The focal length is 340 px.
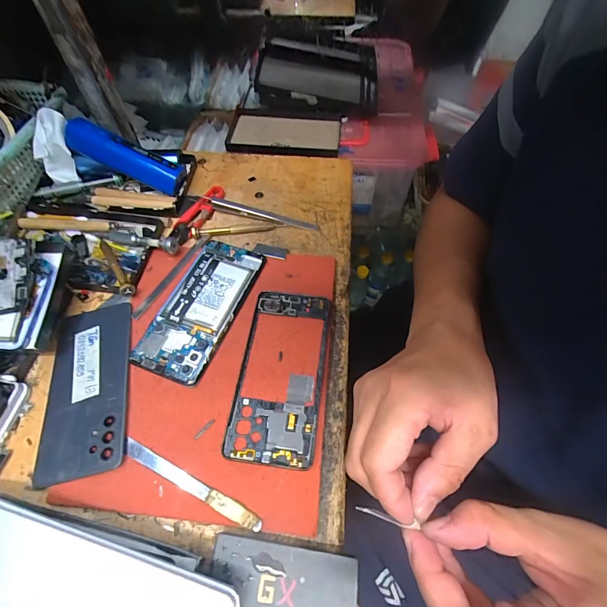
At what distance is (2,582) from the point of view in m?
0.202

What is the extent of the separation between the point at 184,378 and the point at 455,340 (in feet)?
0.720

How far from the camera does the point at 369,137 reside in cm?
53.1

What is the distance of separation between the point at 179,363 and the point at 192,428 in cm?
5.7

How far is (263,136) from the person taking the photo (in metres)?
0.519

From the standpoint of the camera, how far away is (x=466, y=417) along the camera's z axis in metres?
0.204

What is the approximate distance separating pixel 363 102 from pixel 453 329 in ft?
1.519

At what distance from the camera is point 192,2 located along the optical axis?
2.016 ft

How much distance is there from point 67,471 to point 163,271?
195mm

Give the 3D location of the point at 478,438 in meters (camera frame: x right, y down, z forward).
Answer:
(0.103, 0.079, 0.201)

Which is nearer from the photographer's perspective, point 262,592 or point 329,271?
point 262,592

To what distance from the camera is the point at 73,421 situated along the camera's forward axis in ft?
0.928

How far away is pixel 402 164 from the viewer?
50.4cm

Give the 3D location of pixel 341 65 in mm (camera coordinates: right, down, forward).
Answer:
(60, -378, 543)

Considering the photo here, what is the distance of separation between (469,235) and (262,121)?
384 mm

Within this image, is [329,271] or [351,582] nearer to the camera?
[351,582]

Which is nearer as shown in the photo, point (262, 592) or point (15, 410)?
point (262, 592)

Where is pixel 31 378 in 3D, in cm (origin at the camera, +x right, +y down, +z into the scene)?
(-24.3, 6.7, 30.6)

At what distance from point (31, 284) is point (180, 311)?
124 millimetres

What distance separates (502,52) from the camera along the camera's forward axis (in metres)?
0.522

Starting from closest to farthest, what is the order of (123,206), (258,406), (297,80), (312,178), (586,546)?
(586,546)
(258,406)
(123,206)
(312,178)
(297,80)

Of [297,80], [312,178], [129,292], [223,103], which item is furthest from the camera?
[223,103]

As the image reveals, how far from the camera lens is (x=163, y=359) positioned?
1.002 ft
